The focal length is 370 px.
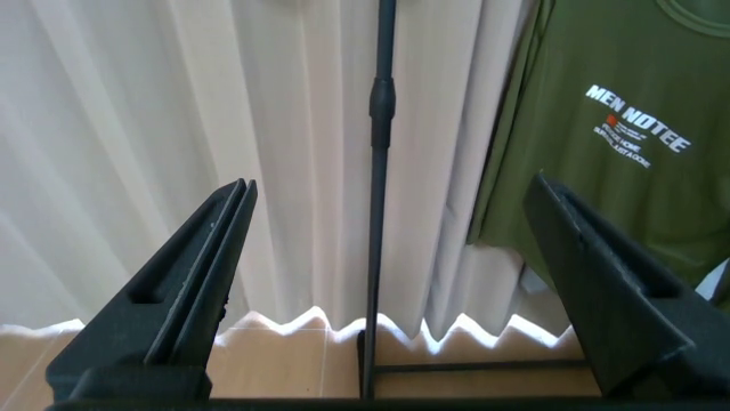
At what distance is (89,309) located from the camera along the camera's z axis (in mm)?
1142

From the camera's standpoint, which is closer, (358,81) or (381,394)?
(358,81)

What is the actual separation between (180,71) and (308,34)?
0.804 ft

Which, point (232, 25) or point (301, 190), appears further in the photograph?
point (301, 190)

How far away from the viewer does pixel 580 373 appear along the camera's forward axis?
3.657 ft

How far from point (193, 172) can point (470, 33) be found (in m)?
0.622

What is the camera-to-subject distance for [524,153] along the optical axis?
737 mm

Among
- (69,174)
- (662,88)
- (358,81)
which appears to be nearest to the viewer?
(662,88)

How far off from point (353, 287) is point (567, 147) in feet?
2.129

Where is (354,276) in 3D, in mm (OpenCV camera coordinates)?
(-27, 195, 1023)

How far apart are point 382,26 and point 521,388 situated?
3.501 feet

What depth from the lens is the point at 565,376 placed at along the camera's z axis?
110.8 cm

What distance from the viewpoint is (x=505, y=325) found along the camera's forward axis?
1.146 metres

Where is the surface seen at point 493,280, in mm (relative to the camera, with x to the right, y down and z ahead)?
(366, 210, 1048)

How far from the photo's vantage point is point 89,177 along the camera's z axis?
2.652 feet

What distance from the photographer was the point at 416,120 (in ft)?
2.388

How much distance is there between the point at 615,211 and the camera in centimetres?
62.8

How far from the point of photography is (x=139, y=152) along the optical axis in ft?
2.516

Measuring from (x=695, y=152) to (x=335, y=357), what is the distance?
3.323 feet

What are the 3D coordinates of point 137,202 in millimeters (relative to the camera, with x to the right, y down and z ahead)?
(-529, -8, 857)

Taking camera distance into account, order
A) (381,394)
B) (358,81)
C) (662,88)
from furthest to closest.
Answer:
(381,394), (358,81), (662,88)

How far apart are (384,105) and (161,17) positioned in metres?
0.402
